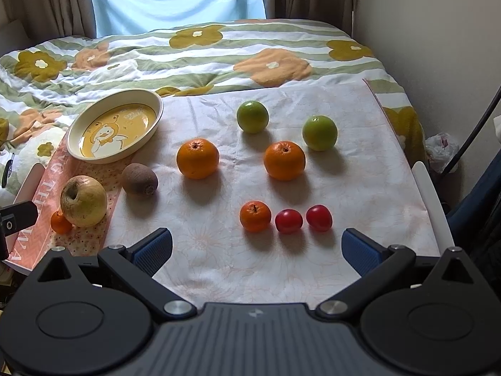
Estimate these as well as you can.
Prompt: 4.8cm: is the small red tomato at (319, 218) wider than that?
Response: No.

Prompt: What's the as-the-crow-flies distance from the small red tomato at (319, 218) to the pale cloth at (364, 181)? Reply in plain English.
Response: The straight-line distance between the small red tomato at (319, 218) and the pale cloth at (364, 181) is 11.1cm.

